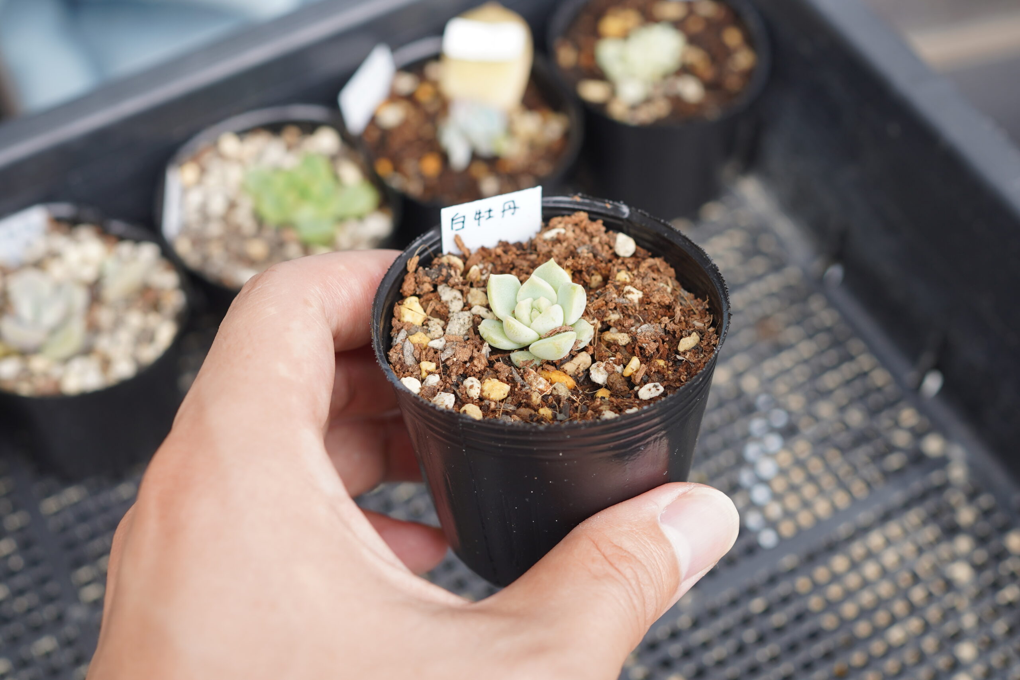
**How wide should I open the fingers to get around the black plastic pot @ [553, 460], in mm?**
79 millimeters

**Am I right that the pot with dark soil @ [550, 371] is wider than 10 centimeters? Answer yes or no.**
no

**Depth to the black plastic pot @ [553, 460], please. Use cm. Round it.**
25 centimeters

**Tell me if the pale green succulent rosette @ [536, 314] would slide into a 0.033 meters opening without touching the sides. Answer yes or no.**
yes

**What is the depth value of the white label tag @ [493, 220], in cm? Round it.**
28 centimeters

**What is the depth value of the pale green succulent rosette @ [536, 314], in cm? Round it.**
26 centimeters

